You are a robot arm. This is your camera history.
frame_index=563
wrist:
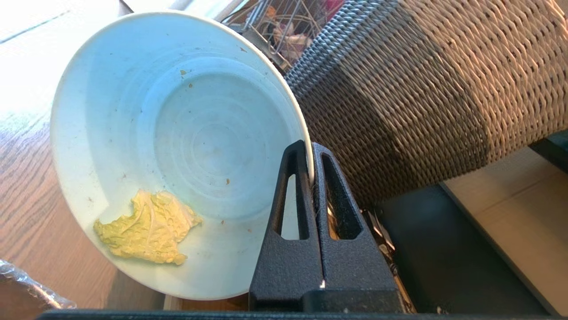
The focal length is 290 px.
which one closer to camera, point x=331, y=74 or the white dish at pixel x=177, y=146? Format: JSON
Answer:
{"answer": "white dish at pixel x=177, y=146"}
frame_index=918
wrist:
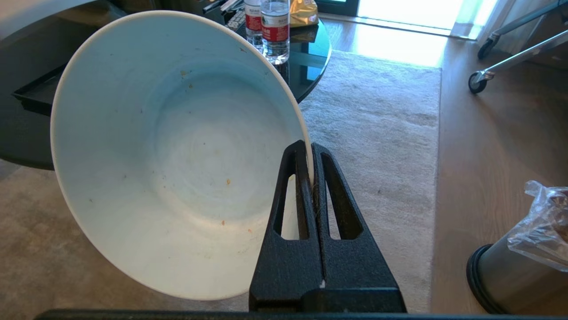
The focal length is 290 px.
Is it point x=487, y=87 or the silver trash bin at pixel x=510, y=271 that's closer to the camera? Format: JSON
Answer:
{"answer": "silver trash bin at pixel x=510, y=271"}
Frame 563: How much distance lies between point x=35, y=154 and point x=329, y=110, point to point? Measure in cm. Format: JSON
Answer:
{"answer_cm": 64.2}
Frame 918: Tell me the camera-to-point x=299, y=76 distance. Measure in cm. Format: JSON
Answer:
{"answer_cm": 67.1}
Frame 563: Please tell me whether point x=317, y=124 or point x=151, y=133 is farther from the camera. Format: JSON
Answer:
{"answer": "point x=317, y=124"}
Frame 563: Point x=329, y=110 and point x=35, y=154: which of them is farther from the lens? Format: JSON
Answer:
{"answer": "point x=35, y=154"}
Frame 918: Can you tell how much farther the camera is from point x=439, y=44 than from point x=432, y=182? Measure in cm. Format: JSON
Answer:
{"answer_cm": 67.2}
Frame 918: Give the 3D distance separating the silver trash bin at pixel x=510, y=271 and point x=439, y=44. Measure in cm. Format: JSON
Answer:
{"answer_cm": 144.8}
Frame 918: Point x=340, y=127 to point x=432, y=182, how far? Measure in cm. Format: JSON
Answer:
{"answer_cm": 41.1}
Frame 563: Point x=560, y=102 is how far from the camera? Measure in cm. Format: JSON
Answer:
{"answer_cm": 39.7}
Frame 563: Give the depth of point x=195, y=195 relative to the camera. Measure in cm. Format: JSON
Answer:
{"answer_cm": 18.7}
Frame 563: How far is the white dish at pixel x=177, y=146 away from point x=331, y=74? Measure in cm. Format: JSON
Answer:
{"answer_cm": 40.4}
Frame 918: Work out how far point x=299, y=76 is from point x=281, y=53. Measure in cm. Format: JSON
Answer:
{"answer_cm": 7.2}
